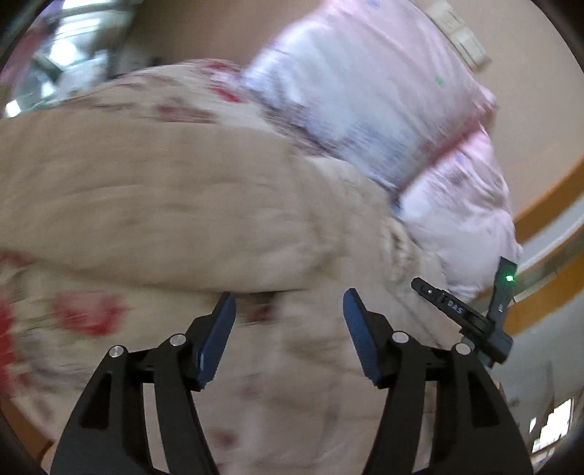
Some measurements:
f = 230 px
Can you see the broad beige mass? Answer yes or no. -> yes
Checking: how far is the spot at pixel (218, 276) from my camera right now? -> 14.6 centimeters
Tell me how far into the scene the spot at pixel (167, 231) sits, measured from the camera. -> 13.8 centimeters
